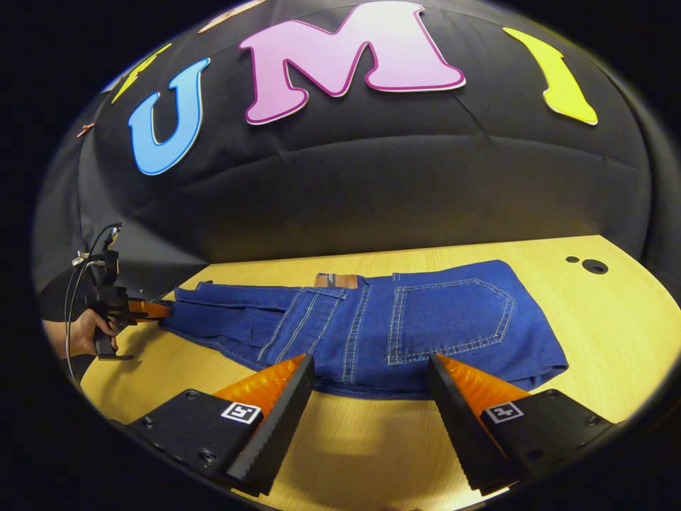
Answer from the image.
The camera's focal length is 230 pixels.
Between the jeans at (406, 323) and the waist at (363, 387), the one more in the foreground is the waist.
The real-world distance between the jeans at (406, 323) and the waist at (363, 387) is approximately 3.6 inches.
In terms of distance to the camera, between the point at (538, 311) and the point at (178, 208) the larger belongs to the point at (178, 208).
